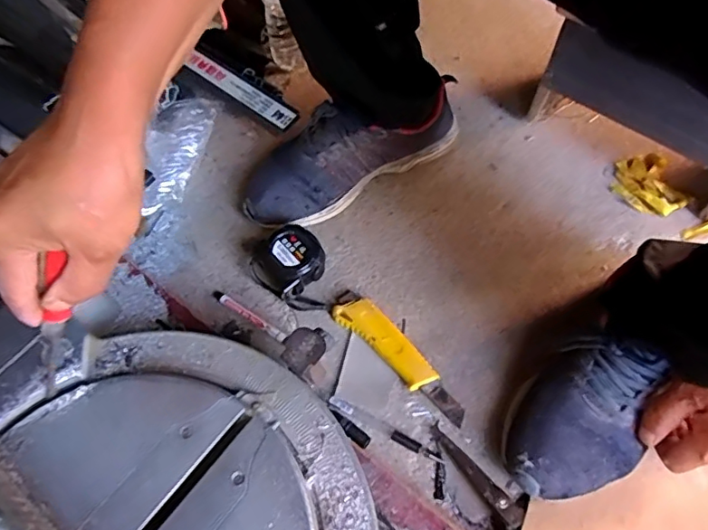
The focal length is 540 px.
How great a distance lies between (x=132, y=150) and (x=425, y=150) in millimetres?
425

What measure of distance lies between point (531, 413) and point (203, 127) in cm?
48.7

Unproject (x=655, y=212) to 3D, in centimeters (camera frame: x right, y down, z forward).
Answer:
(35.6, -6.2, 63.8)

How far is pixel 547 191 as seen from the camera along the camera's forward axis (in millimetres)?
664

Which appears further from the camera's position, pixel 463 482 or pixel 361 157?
pixel 361 157

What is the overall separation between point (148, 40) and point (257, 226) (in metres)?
0.367

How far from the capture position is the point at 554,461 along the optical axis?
0.468 meters

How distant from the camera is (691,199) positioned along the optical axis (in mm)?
641

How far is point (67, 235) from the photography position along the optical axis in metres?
0.304

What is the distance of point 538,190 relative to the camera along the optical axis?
66.5 cm

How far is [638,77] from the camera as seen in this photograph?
1.829ft

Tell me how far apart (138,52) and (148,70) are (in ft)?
0.036

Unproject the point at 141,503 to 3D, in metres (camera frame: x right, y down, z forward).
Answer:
(-0.158, 0.177, 0.403)

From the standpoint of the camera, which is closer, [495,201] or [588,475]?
[588,475]

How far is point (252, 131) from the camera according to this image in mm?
714

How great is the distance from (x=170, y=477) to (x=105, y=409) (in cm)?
8.0

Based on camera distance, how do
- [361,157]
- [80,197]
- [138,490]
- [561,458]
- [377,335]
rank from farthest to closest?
[361,157]
[377,335]
[561,458]
[138,490]
[80,197]

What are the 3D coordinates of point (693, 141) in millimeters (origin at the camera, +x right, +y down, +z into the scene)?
(360, -131, 574)

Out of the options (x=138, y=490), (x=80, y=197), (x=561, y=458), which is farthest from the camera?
(x=561, y=458)

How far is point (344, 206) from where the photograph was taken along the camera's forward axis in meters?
0.649

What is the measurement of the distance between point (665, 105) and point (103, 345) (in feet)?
1.954

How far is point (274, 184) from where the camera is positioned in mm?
620

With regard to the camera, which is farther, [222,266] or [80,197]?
[222,266]
